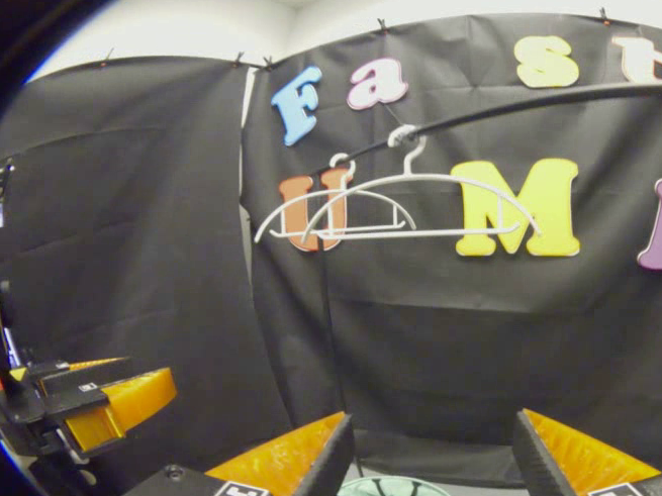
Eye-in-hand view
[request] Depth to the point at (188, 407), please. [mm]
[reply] 995 mm
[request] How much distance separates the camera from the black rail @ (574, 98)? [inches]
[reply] 8.5 in
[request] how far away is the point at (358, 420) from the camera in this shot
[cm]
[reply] 112.3 cm
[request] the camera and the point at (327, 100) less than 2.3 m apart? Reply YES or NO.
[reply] YES
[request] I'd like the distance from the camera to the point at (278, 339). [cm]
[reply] 126.0 cm
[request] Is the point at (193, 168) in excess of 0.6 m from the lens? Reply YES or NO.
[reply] YES
